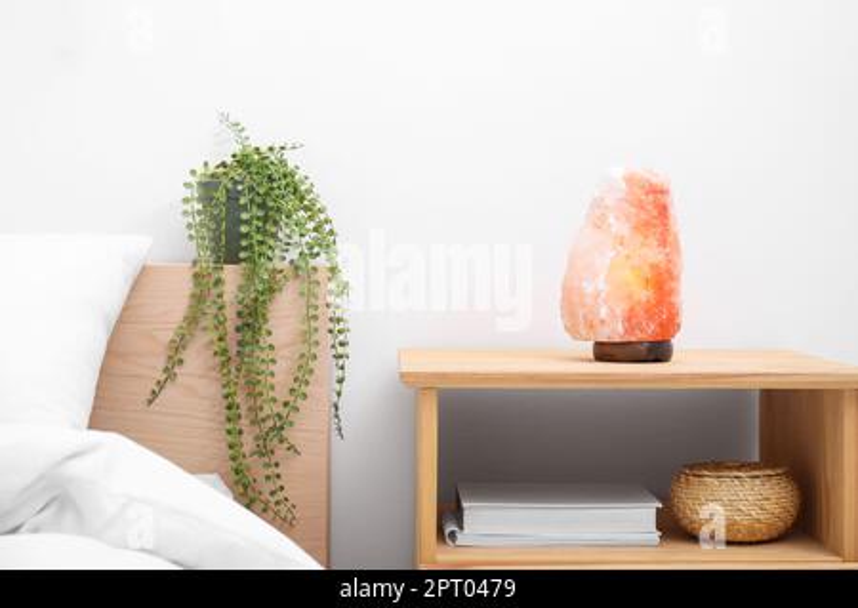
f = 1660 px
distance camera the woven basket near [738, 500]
2.12m
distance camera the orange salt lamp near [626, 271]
2.13m
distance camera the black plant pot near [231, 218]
2.25m
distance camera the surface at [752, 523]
2.12m
